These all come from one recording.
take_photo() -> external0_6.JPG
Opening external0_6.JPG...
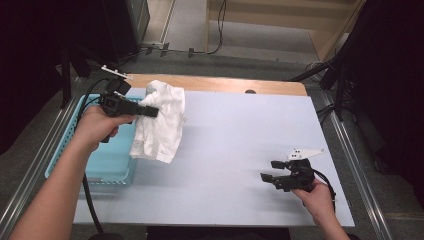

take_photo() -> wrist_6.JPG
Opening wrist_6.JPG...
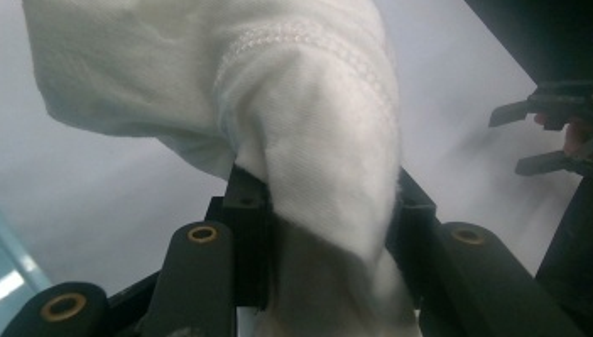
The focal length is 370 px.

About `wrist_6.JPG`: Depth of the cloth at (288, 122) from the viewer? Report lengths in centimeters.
8.9 cm
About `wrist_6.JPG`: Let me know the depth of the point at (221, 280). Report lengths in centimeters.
6.0 cm
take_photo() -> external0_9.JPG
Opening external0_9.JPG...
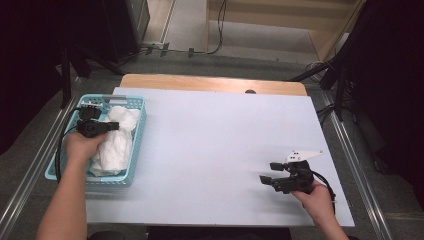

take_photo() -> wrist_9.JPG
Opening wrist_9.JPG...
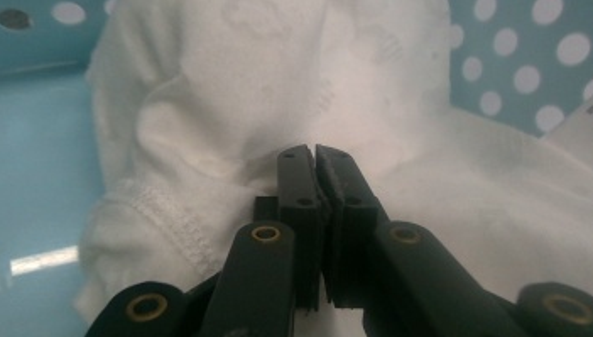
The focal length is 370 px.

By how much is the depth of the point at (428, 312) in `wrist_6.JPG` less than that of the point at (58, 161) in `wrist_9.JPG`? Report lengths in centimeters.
3.7 cm
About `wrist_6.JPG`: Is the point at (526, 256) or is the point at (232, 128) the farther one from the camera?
the point at (526, 256)
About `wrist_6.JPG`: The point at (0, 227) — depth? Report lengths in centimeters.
14.5 cm
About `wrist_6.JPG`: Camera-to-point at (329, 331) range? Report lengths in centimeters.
8.1 cm
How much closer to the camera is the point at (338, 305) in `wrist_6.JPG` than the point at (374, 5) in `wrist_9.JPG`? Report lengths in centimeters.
4.6 cm
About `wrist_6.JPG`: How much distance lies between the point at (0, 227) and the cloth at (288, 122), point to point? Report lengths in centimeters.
13.9 cm
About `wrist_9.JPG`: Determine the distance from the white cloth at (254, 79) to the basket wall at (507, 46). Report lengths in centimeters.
9.6 cm
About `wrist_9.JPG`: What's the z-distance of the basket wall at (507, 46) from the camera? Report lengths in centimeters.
13.0 cm
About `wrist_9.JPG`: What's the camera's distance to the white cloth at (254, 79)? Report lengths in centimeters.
8.3 cm
